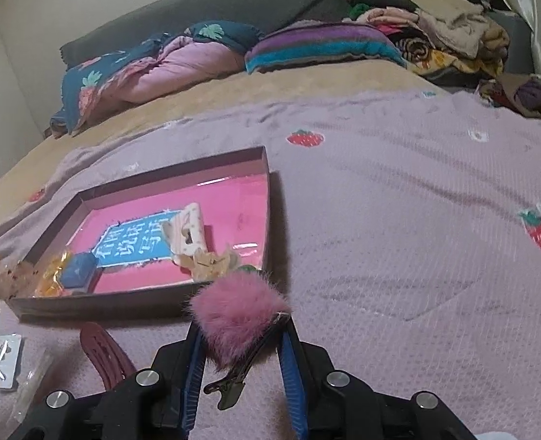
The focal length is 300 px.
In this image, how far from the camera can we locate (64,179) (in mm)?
553

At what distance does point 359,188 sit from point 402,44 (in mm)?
1375

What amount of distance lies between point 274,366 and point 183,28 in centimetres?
216.1

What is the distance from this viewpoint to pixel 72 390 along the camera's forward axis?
17.3 cm

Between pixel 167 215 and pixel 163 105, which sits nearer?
pixel 167 215

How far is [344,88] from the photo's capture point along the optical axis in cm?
70.4

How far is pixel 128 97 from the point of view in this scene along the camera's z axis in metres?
1.177

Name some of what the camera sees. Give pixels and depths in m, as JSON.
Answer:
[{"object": "box", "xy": [147, 303], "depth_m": 0.211}, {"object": "maroon snap clip", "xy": [105, 357], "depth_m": 0.188}, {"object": "pink fluffy hair clip", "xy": [240, 312], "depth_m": 0.099}]

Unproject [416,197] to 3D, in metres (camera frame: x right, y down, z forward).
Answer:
(0.150, -0.026, 0.283)

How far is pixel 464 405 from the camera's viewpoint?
0.413 feet

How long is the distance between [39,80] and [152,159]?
2.640 m

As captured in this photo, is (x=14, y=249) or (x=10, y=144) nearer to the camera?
(x=14, y=249)

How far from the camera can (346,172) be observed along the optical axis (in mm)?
343

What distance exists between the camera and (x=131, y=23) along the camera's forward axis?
5.477 ft

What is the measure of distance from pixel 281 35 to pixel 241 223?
3.517 ft

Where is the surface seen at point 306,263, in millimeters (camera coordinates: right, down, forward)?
(30, 35, 245)

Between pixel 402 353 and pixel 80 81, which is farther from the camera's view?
pixel 80 81

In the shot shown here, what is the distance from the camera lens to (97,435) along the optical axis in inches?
2.04
